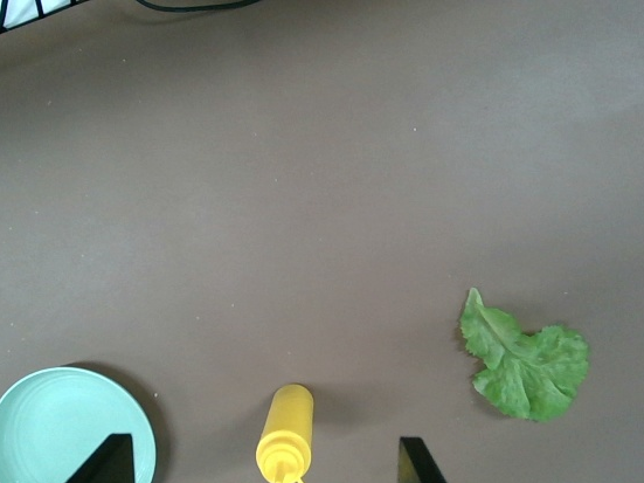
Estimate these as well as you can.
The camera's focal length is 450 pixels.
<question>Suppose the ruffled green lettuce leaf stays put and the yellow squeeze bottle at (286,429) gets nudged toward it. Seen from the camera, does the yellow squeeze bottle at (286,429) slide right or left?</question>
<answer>right</answer>
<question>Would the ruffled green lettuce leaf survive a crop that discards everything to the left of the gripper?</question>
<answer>yes</answer>
